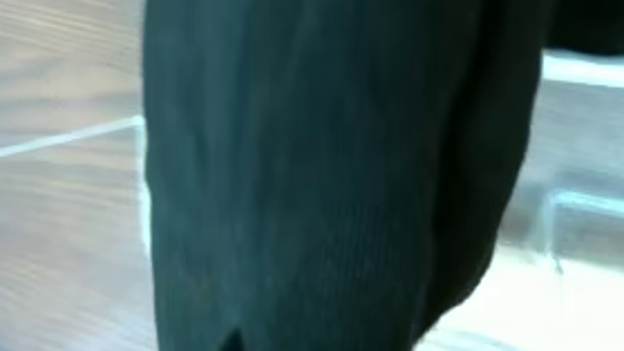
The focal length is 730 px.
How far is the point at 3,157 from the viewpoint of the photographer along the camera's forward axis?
379mm

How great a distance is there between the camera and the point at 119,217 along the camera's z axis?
0.352 m

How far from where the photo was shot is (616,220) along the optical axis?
0.789 feet

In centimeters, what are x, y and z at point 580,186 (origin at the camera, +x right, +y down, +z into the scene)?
(8.9, 0.3, 24.2)

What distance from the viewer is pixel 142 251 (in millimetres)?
351

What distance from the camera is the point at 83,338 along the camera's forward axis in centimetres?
39.1

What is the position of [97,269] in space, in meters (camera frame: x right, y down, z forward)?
(-0.108, 0.046, 0.371)

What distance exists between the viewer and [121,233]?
1.162 feet

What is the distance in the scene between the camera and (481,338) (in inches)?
11.00

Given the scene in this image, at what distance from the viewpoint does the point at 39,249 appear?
0.387 meters

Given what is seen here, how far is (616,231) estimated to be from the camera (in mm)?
242
